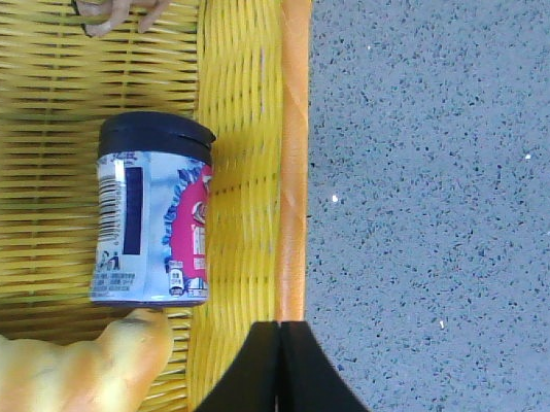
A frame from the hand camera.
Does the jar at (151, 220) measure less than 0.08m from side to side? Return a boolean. true
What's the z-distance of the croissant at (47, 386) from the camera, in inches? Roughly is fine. 8in
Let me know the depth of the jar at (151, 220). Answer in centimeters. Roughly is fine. 20cm
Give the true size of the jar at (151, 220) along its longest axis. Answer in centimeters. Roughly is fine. 8cm
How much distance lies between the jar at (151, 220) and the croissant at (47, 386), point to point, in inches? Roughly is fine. 3in
